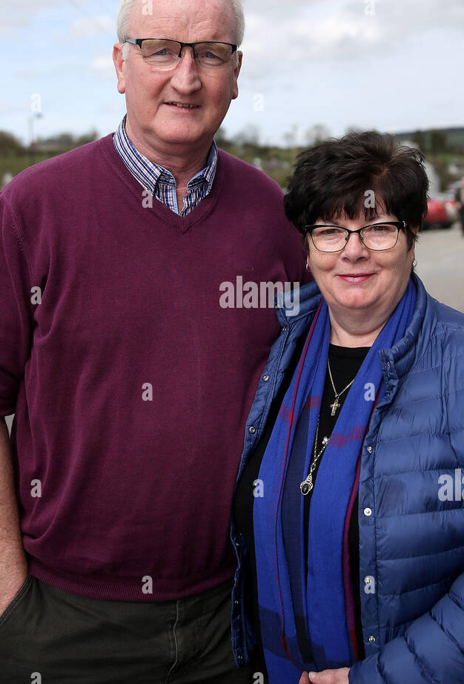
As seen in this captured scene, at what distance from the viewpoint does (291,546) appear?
2.10 metres

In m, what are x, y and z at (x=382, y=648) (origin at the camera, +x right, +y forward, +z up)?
(0.34, 1.98, -0.70)

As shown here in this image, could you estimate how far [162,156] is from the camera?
7.54 ft

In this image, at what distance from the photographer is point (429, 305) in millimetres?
2145

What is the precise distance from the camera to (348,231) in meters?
2.16

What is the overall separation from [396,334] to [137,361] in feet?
2.14

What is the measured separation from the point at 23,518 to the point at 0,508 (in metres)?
0.08

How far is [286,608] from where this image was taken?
214 centimetres

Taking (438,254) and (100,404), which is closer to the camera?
(100,404)

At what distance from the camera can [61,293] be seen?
220 centimetres

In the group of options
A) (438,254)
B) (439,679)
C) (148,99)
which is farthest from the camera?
(438,254)

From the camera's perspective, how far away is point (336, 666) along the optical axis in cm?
210

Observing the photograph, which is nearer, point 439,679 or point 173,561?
point 439,679

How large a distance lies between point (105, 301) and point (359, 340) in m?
0.66

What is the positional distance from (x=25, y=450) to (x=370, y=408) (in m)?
0.93

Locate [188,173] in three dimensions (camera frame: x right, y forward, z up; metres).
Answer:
(-0.12, 2.34, 0.45)

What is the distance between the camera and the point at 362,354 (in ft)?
7.33

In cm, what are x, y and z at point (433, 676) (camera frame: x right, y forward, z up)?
(44, 190, -73)

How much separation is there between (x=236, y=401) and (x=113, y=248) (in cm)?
50

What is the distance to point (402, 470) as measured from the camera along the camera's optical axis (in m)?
1.94

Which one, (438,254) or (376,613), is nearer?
(376,613)

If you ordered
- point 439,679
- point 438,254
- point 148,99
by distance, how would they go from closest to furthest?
point 439,679 < point 148,99 < point 438,254

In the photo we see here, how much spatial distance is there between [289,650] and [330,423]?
579 mm
